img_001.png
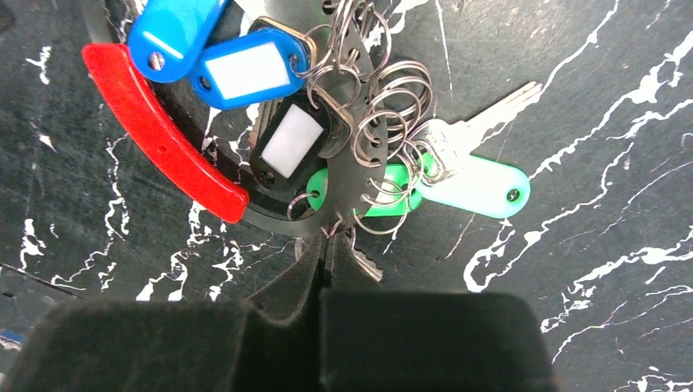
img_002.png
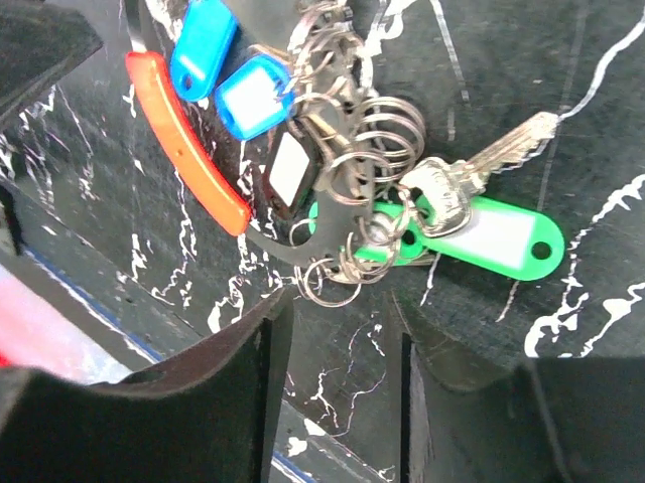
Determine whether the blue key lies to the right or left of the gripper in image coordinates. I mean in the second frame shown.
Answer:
left
